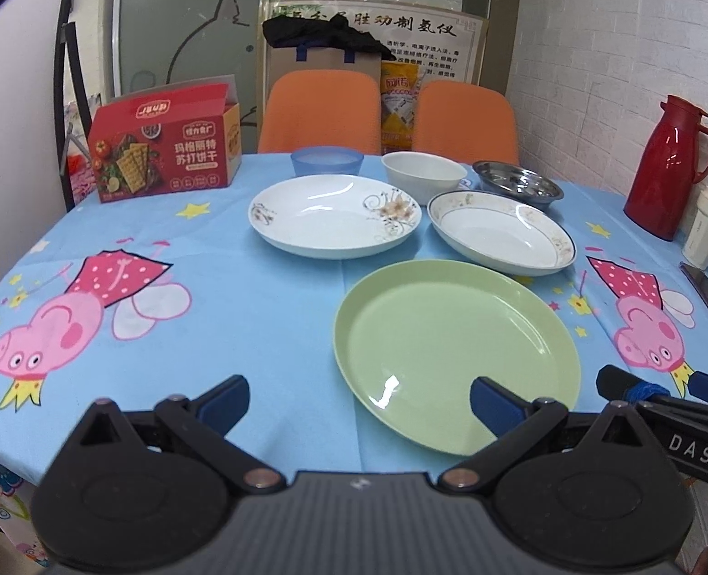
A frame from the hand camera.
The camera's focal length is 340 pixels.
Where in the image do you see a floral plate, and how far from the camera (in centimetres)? 334,216, 38.5 cm
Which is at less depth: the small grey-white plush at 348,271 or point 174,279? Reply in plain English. I can't find the small grey-white plush in this picture.
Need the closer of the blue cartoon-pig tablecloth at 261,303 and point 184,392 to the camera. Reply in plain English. Point 184,392 is nearer.
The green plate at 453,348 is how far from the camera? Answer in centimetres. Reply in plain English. 23.6 cm.
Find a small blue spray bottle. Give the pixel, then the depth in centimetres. I can't find the small blue spray bottle in this picture.
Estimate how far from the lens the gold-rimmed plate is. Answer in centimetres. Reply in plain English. It's about 38.2 cm away.
